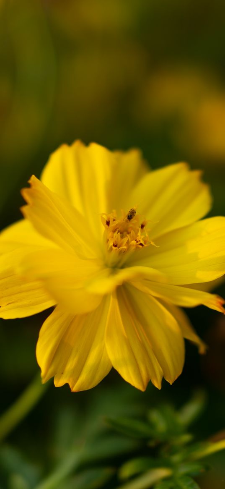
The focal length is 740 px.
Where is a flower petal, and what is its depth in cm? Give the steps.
Location: (94, 178)
Edges: (42, 175), (138, 180)
Size in pixels = √((138 − 42)² + (180 − 175)²) = 96 px
Actual size ≈ 2.1 cm
Depth = focal length × actual size ÷ size in pixels = 740 × 2.1 ÷ 96 = 16.2 cm
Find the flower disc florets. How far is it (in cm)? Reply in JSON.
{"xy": [125, 232], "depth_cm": 15.7}
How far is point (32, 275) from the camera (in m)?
0.13
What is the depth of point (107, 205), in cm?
16.2
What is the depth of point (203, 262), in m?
0.15
